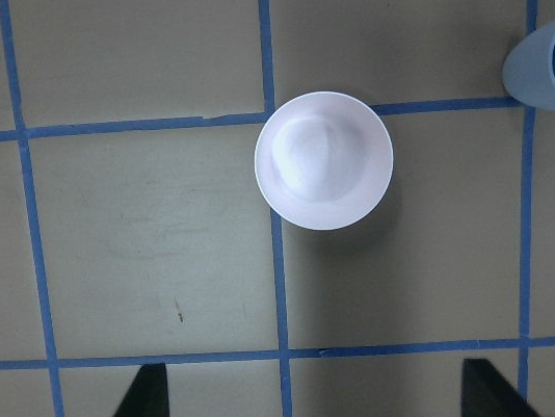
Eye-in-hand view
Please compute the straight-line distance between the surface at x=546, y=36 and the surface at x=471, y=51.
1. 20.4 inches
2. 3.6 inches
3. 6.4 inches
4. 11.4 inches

2

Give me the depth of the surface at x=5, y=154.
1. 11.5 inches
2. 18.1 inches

2

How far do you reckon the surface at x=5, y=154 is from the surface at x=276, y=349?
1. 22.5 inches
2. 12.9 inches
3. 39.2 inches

2

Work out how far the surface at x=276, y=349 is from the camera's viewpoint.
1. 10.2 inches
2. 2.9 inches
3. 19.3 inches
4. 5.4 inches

3

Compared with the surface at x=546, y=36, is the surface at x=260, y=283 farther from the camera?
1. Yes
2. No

1

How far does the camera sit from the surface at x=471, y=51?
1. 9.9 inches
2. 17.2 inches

2

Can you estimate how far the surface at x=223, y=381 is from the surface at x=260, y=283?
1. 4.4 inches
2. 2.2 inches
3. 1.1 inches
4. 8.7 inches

1

